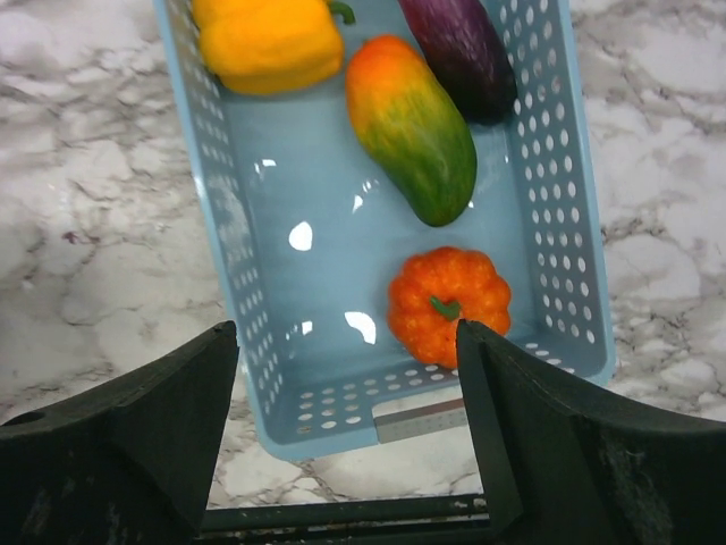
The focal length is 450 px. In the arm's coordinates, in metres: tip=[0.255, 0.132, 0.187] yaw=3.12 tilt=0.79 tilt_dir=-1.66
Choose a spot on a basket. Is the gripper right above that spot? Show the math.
Basket: at (311, 229)
Where the gripper would land: (346, 285)
Error right in the image ≈ -0.024 m
Error up in the image ≈ 0.039 m
Image right, in the arm's axes = (cos(yaw), sin(yaw)) = (cos(3.12), sin(3.12)) = (-1.000, 0.022)
Image up, in the arm's axes = (-sin(yaw), cos(yaw)) = (-0.022, -1.000)
Move = error right * image right + error up * image up = -0.024 * (-1.000, 0.022) + 0.039 * (-0.022, -1.000) = (0.023, -0.040) m
Target = tip + move = (0.255, 0.132) + (0.023, -0.040) = (0.278, 0.092) m
Length of the move = sqrt(0.023^2 + (-0.040)^2) = 0.046 m
Lined up (within 0.02 m)? 0.046 >= 0.02, so no
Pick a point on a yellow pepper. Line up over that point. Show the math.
Yellow pepper: at (266, 45)
Where the gripper would land: (346, 285)
Error right in the image ≈ -0.041 m
Error up in the image ≈ 0.138 m
Image right, in the arm's axes = (cos(yaw), sin(yaw)) = (cos(3.12), sin(3.12)) = (-1.000, 0.022)
Image up, in the arm's axes = (-sin(yaw), cos(yaw)) = (-0.022, -1.000)
Move = error right * image right + error up * image up = -0.041 * (-1.000, 0.022) + 0.138 * (-0.022, -1.000) = (0.038, -0.139) m
Target = tip + move = (0.255, 0.132) + (0.038, -0.139) = (0.293, -0.007) m
Length of the move = sqrt(0.038^2 + (-0.139)^2) = 0.144 m
Lined up before moving (within 0.02 m)? 0.144 >= 0.02, so no
